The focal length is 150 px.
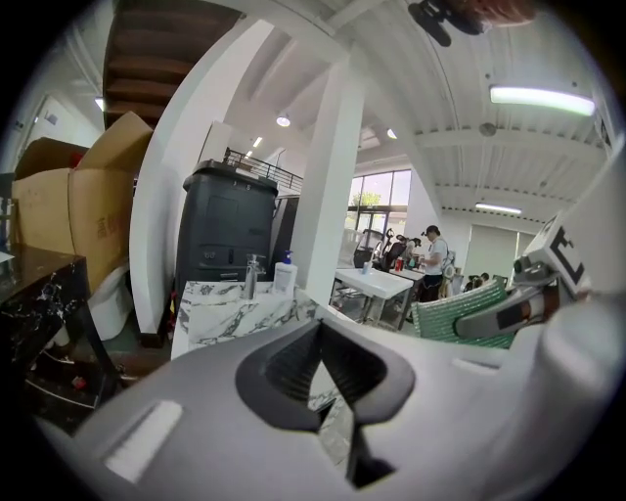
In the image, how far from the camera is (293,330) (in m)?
0.086

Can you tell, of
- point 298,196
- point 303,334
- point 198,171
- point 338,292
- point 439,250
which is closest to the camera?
point 303,334

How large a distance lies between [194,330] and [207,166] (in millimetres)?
708

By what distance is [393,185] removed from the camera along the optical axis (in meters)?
5.373

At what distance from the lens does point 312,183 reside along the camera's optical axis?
81.3 cm

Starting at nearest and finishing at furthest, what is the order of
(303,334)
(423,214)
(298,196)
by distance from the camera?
(303,334) < (298,196) < (423,214)

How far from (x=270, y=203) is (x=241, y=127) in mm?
4838

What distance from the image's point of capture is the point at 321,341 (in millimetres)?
100

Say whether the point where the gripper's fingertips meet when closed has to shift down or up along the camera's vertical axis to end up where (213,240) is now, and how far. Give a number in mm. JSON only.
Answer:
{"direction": "up", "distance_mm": 96}

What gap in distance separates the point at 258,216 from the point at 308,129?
4783mm

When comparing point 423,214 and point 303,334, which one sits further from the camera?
point 423,214

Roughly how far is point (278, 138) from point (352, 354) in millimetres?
5694

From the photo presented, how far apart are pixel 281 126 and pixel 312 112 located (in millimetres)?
1188

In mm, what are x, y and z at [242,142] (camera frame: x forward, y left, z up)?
(4002, 2453, 3560)

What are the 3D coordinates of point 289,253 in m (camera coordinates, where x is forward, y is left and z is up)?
(0.582, 0.105, -0.022)

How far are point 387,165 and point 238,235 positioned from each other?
21.517ft

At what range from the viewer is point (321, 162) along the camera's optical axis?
770mm

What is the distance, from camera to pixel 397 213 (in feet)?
17.194

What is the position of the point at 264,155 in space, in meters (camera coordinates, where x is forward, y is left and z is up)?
(4.560, 1.799, 3.316)

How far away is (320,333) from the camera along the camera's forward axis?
0.328ft

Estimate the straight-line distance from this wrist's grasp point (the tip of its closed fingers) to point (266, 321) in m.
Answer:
0.515

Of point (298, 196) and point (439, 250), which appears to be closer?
point (298, 196)

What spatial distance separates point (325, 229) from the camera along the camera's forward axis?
77.5 cm

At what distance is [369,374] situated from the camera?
6.1 cm

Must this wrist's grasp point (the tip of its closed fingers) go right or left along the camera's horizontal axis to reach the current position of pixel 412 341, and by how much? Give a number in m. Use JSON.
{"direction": "right", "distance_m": 0.043}

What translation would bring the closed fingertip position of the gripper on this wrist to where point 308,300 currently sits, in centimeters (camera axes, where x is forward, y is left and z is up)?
(44.0, 3.4, -15.1)
